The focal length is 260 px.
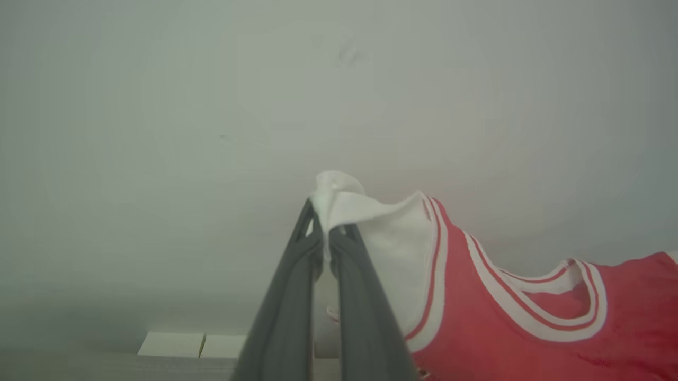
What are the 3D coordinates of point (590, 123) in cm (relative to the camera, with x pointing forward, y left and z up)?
(27.3, -28.1, 6.5)

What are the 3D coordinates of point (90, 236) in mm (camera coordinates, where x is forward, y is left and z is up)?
(317, 315, -70)

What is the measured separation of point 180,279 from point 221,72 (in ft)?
0.941

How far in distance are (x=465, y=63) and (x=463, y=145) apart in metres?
0.083

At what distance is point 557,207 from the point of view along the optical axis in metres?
0.323

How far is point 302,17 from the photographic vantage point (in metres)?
0.218

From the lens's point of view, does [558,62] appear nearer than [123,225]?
Yes

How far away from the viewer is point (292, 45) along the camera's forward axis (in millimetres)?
228

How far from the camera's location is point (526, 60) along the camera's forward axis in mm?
241

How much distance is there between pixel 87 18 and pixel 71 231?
259 millimetres

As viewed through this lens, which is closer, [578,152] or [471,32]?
[471,32]

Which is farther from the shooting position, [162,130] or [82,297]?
[82,297]

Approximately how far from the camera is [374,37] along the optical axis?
228 millimetres

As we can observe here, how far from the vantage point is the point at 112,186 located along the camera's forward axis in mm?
283

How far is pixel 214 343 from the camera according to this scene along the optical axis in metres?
0.403

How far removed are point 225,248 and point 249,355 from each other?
313 millimetres

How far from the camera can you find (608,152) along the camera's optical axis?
0.290 metres

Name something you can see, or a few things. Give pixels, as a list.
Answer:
- red garment [535,338]
